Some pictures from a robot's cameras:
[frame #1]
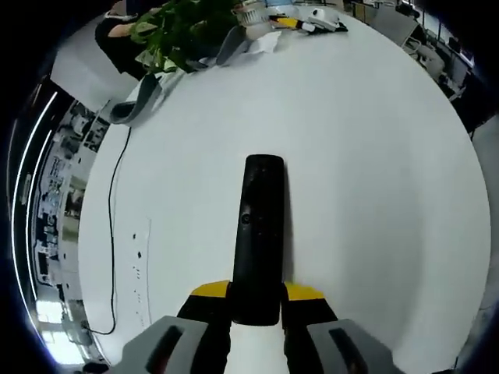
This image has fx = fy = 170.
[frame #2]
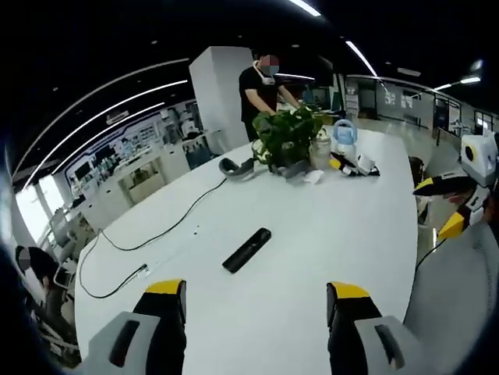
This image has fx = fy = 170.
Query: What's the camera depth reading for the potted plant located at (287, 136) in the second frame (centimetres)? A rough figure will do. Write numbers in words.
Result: Sixty-two centimetres
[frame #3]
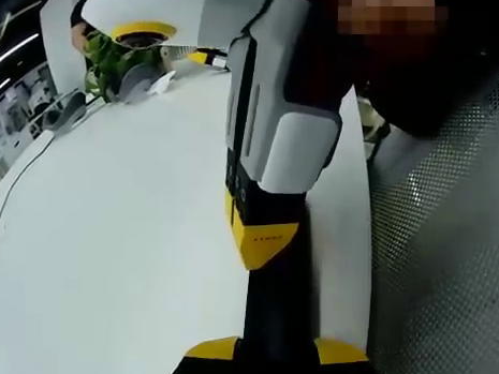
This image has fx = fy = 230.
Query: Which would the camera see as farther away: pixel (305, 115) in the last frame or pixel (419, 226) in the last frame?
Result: Pixel (419, 226) in the last frame
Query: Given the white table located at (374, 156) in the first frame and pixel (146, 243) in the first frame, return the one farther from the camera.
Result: Pixel (146, 243) in the first frame
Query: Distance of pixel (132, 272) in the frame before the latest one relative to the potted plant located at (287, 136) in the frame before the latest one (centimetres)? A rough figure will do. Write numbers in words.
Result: Seventy-six centimetres
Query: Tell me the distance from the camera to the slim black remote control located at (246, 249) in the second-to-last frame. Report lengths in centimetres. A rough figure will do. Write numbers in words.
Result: Thirty-nine centimetres
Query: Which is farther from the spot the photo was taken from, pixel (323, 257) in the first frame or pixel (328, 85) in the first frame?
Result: Pixel (328, 85) in the first frame
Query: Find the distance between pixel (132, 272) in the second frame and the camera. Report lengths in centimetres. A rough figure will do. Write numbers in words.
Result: Thirty-eight centimetres
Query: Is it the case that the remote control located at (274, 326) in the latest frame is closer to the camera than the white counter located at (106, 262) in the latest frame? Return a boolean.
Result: True
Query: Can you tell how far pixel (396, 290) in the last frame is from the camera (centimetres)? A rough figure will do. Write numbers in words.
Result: Eleven centimetres
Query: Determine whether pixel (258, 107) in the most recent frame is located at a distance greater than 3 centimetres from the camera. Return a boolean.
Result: True
